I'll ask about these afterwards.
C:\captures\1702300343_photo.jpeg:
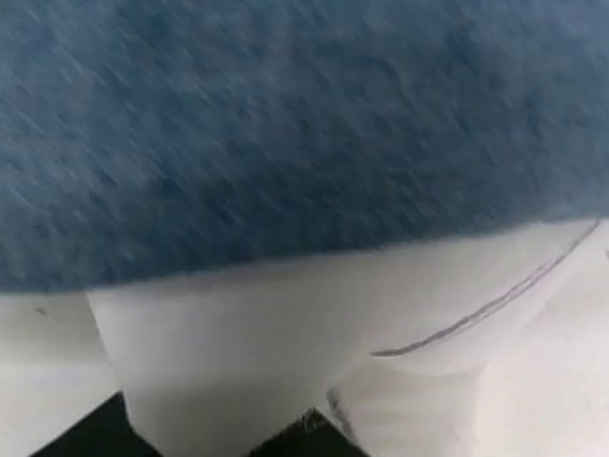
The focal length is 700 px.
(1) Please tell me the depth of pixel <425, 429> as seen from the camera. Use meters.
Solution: 0.217m
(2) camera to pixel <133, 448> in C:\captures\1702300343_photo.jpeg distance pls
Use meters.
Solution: 0.082m
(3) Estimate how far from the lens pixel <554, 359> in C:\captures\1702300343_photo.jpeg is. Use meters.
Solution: 0.209m
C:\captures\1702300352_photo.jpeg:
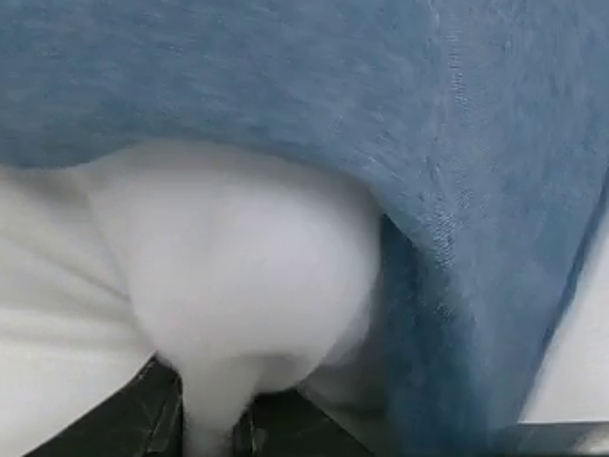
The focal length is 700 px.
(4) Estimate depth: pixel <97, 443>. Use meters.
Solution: 0.083m
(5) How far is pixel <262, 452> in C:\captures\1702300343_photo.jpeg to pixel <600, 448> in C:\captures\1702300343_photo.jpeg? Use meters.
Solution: 0.160m
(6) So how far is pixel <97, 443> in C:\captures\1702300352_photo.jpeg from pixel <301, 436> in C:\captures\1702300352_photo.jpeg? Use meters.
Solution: 0.025m
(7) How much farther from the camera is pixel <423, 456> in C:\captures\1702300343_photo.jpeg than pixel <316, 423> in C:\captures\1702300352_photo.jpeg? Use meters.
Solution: 0.127m
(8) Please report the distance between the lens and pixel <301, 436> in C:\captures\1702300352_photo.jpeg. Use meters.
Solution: 0.087m
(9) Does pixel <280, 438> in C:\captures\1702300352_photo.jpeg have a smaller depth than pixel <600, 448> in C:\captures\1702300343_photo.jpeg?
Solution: Yes
